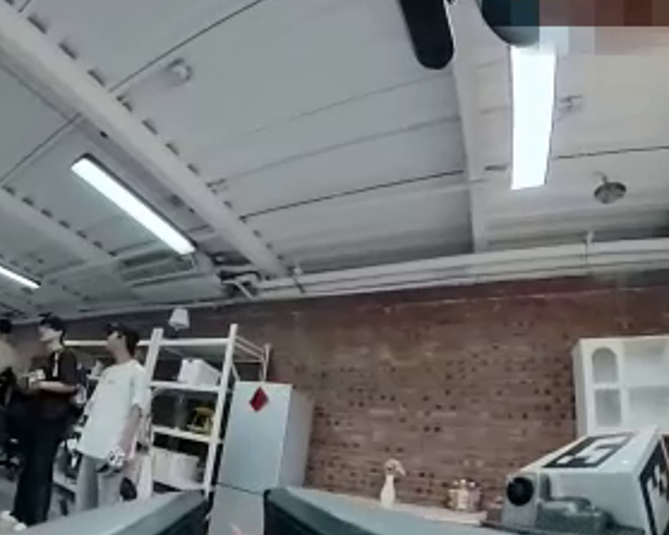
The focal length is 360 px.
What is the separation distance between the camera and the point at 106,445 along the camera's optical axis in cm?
177.5

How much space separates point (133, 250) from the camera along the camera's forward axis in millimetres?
3810

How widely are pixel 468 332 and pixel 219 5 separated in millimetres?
2931

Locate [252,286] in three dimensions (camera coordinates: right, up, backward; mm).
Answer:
(-833, -191, -3690)

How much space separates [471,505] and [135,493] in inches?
94.18

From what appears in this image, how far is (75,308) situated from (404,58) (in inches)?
225.59

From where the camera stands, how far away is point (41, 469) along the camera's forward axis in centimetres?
188.3

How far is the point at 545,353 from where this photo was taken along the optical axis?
2836 millimetres

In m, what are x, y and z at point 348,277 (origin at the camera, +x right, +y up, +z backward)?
(0.135, -0.085, -3.380)

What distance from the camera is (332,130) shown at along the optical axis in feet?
7.824

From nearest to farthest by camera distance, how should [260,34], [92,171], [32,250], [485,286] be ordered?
[260,34] < [92,171] < [485,286] < [32,250]

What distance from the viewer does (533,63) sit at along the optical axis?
59.00 inches

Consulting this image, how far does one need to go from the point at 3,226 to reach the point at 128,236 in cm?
179.2

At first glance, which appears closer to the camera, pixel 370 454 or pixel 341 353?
pixel 370 454

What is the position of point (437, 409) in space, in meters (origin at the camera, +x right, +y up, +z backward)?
(0.881, -1.131, -2.891)

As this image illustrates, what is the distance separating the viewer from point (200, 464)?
2901 millimetres

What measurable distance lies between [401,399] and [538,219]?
1879 mm

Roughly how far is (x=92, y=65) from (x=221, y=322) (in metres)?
2.962

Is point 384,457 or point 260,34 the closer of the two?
point 260,34

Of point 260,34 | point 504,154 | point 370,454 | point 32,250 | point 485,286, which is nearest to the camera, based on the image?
point 260,34

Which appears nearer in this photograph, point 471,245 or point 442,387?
point 442,387

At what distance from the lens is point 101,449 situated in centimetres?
175.4

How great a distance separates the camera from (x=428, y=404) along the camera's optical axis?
9.621ft
